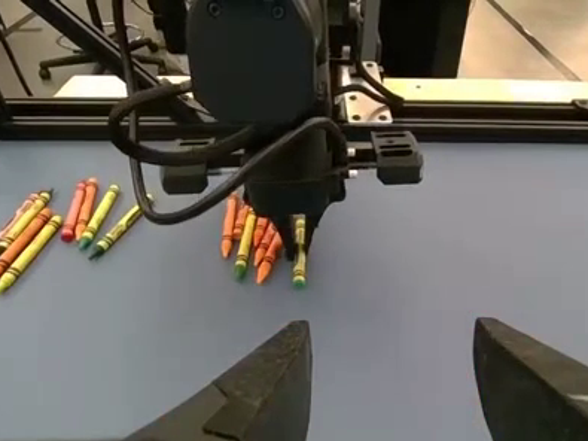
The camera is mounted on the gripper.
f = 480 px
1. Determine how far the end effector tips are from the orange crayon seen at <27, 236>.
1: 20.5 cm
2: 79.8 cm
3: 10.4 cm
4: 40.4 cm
4
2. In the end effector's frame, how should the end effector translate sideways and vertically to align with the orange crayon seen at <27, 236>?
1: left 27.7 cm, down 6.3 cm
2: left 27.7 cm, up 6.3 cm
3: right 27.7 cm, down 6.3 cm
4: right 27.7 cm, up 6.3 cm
1
